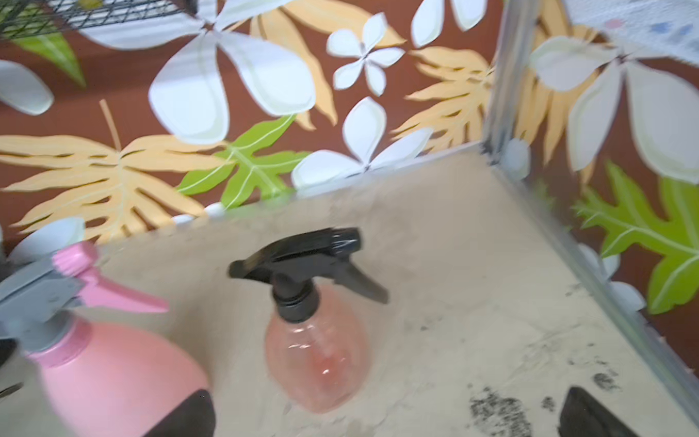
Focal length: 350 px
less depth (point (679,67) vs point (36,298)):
point (36,298)
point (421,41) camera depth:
44.4 centimeters
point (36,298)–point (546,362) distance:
39.2 centimeters
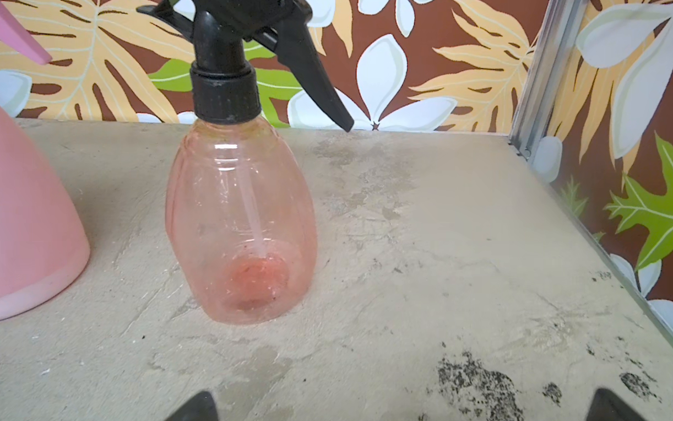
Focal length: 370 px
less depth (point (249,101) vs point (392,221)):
point (249,101)
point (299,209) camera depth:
23.3 centimeters
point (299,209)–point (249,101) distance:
6.6 centimeters
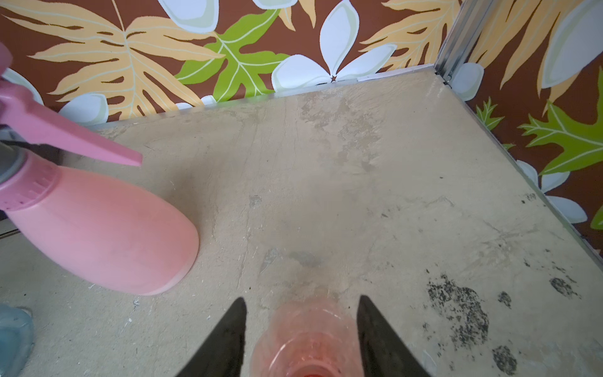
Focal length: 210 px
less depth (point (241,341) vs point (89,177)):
point (241,341)
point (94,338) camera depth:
20.2 centimeters
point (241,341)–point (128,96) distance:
42.7 centimeters
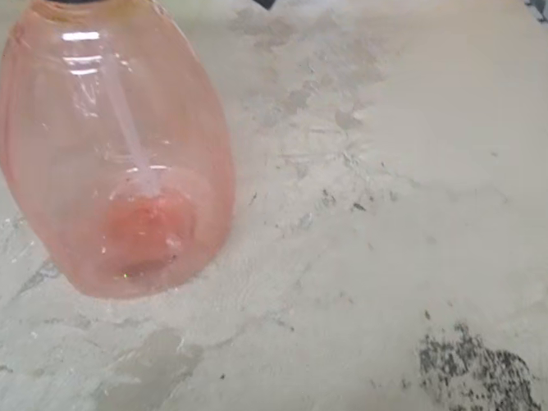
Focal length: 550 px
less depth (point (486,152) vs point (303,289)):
point (303,289)
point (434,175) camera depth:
30.4 centimeters
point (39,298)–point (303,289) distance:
11.1 centimeters
